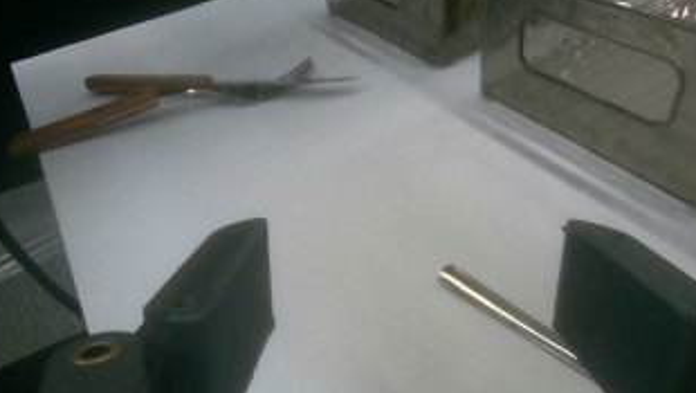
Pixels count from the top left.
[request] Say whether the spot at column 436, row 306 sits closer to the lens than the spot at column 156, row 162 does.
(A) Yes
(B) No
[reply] A
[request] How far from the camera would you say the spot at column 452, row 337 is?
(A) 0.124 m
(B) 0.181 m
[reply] B
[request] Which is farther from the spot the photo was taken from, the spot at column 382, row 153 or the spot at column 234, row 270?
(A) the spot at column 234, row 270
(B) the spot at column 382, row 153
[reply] B
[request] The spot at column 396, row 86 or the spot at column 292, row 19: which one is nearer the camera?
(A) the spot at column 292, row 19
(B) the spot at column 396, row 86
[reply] B
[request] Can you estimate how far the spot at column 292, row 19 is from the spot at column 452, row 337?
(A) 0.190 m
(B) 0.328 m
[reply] B
